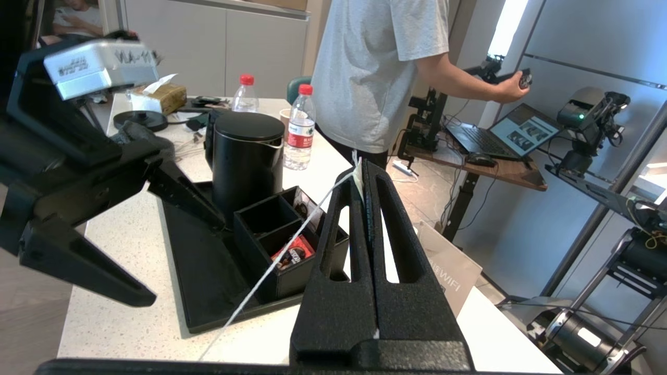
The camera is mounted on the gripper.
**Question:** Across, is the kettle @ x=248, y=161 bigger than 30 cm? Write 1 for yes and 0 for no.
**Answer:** 0

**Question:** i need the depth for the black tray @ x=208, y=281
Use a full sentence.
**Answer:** The distance between the camera and the black tray @ x=208, y=281 comes out to 50.5 cm.

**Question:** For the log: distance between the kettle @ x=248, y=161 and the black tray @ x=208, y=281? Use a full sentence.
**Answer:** The distance from the kettle @ x=248, y=161 to the black tray @ x=208, y=281 is 19.7 cm.

